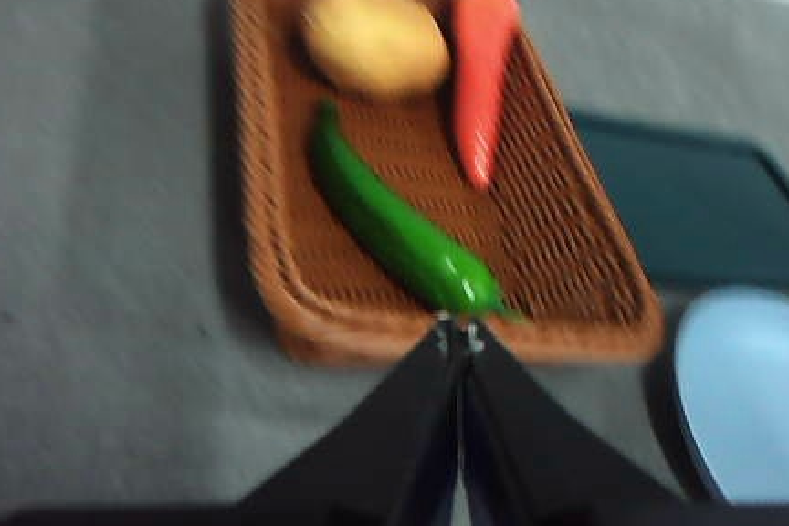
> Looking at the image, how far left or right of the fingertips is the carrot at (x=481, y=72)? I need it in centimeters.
1.3 centimeters to the right
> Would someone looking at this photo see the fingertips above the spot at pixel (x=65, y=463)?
yes
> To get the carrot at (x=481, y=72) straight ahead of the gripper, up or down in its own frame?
down
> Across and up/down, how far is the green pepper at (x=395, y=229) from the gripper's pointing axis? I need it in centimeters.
3.0 centimeters to the left, 8.4 centimeters down
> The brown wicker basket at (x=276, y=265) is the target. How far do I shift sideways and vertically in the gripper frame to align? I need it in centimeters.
6.7 centimeters to the left, 6.5 centimeters down
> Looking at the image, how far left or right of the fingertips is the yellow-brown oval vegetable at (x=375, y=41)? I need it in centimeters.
4.6 centimeters to the left
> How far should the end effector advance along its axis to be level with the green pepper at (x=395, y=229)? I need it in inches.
9.2 inches
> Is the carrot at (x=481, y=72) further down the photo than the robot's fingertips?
no
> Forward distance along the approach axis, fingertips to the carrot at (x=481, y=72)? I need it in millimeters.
363 millimeters
